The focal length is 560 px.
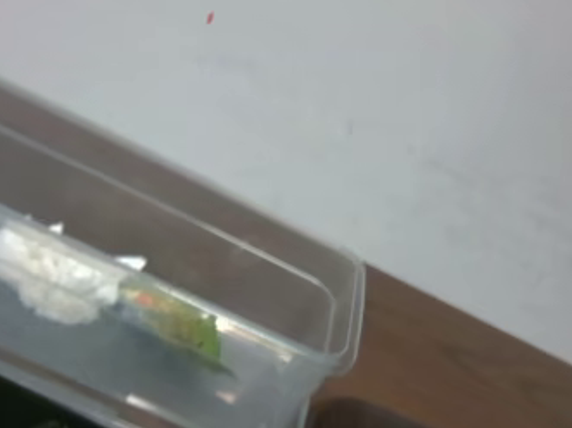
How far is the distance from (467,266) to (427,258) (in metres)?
0.047

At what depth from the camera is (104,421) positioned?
32.0cm

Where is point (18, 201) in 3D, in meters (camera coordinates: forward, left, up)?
(0.433, 0.198, 0.009)

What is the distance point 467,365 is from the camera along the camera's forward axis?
0.553 metres

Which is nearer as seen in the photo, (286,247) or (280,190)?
(286,247)

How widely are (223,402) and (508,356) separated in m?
0.400

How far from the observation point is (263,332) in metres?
0.298

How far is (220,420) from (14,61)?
51.1 centimetres

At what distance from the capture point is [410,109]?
588 millimetres

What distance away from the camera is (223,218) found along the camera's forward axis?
0.408m

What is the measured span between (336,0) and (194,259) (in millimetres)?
307

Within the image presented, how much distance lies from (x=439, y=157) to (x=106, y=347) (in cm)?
40.7

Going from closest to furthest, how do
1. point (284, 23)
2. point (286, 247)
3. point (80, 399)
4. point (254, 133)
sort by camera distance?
point (80, 399)
point (286, 247)
point (284, 23)
point (254, 133)

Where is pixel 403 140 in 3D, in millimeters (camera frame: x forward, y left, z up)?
(600, -127, 78)

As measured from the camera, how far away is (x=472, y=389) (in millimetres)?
518

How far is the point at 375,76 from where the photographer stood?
1.914ft

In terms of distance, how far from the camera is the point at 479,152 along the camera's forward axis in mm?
588

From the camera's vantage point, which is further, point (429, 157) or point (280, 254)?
point (429, 157)

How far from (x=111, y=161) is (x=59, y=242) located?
132 mm

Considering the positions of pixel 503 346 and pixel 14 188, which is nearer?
pixel 14 188

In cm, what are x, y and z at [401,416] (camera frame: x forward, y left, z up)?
(41.8, -9.0, -15.7)

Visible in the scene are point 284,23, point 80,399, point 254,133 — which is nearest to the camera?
point 80,399

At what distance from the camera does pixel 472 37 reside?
0.551m
